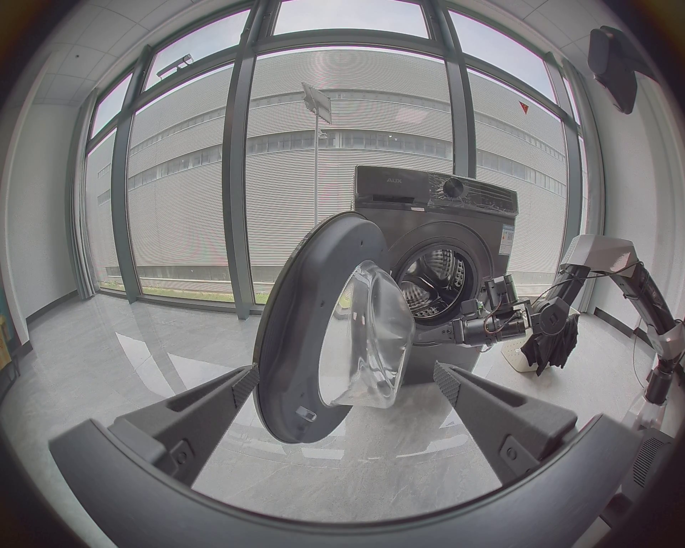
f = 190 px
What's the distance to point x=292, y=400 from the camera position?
7.8 inches.

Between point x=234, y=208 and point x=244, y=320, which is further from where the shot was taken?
Point x=244, y=320.

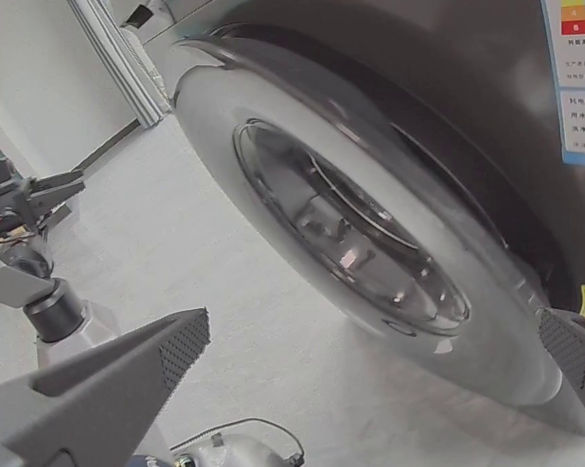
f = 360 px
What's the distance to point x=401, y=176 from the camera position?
5.4 inches.

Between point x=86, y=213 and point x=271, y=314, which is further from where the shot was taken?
Point x=86, y=213.

